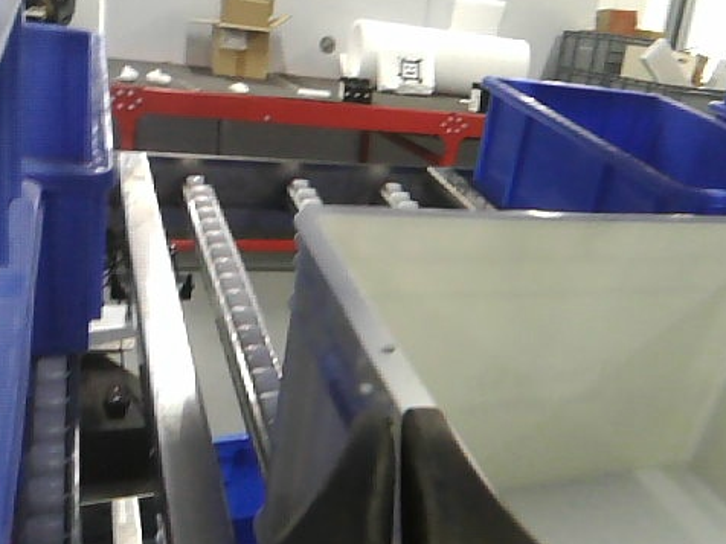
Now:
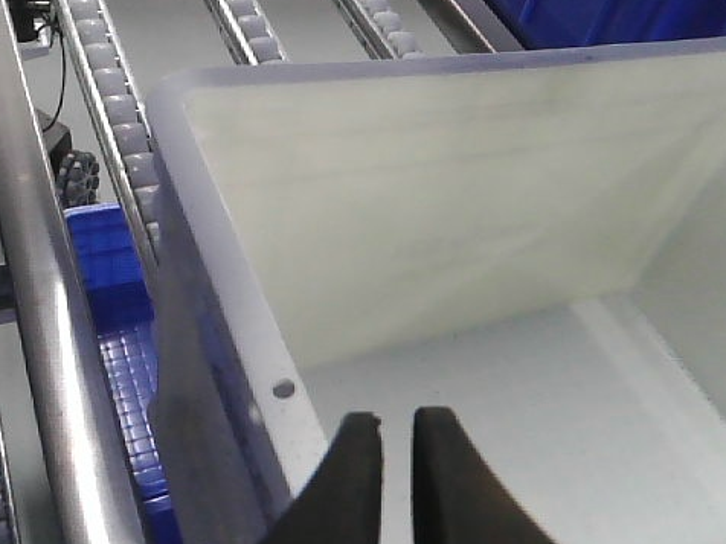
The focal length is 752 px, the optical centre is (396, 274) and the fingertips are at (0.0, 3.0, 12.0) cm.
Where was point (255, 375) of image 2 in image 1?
[368, 343]
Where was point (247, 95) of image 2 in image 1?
[359, 222]
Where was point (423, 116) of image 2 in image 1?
[485, 252]
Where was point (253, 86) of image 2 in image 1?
[363, 216]
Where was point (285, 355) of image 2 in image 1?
[389, 335]
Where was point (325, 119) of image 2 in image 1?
[412, 247]
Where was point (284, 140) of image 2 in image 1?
[382, 261]
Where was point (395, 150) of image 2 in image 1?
[465, 279]
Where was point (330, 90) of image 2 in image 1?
[415, 224]
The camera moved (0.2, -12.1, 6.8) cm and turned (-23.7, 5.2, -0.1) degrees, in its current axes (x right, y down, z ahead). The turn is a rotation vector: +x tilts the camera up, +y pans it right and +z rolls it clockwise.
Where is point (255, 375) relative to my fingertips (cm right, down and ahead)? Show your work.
Match in image 1: (368, 343)
Lens distortion: small
Without the rotation = (368, 343) rotated by (23.7, -5.2, 0.1) degrees = (295, 22)
Parallax in y = 22 - 375 = -353 px
Pixels from centre = 22 - 274 = -252 px
Depth = (focal length * move down - pixels from centre * move ahead) / parallax = (752 * (-12.1) - (-252) * 6.8) / (-353) = (-9099.2 - (-1713.6)) / (-353) = -7385.6 / (-353) = 20.9 cm
Right of the camera = (x - centre x) * depth / focal length = (255 - 396) * 20.9 / 752 = -3.9 cm
Down from the camera = (y - centre y) * depth / focal length = (375 - 274) * 20.9 / 752 = 2.8 cm
Offset = (right, down, depth) - fingertips = (-3.9, 2.8, 20.9) - (0.0, 3.0, 12.0) = (-3.9, -0.2, 8.9) cm
Would the fingertips close on that exact spot? no
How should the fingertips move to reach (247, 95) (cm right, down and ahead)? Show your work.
Match in image 1: (359, 222)
Lens distortion: small
Without the rotation = (359, 222) rotated by (23.7, -5.2, 0.1) degrees = (280, -123)
Parallax in y = -123 - 95 = -218 px
Pixels from centre = -123 - 274 = -397 px
Depth = (focal length * move down - pixels from centre * move ahead) / parallax = (752 * (-12.1) - (-397) * 6.8) / (-218) = (-9099.2 - (-2699.6)) / (-218) = -6399.6 / (-218) = 29.4 cm
Right of the camera = (x - centre x) * depth / focal length = (247 - 396) * 29.4 / 752 = -5.8 cm
Down from the camera = (y - centre y) * depth / focal length = (95 - 274) * 29.4 / 752 = -7.0 cm
Offset = (right, down, depth) - fingertips = (-5.8, -7.0, 29.4) - (0.0, 3.0, 12.0) = (-5.8, -10.0, 17.4) cm
Would the fingertips close on that exact spot? no
